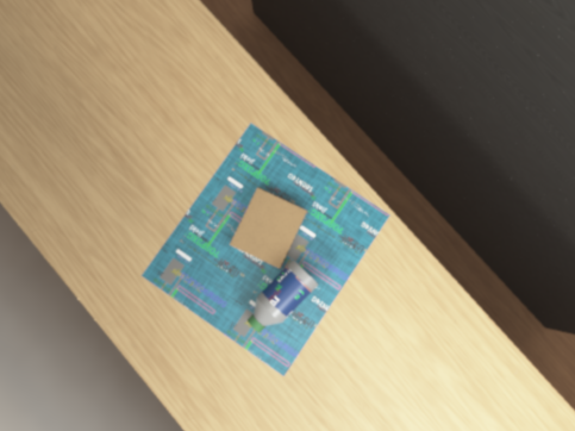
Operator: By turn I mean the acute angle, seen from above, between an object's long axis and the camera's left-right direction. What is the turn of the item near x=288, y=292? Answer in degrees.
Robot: 46
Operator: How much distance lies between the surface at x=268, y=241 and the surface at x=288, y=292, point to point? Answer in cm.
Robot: 10.1
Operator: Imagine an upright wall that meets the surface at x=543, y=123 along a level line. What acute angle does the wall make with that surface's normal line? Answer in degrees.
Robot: 90
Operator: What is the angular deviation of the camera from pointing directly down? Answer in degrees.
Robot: 7
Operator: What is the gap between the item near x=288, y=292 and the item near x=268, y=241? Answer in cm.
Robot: 0.6
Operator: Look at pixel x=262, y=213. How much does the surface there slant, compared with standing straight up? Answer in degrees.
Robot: 90
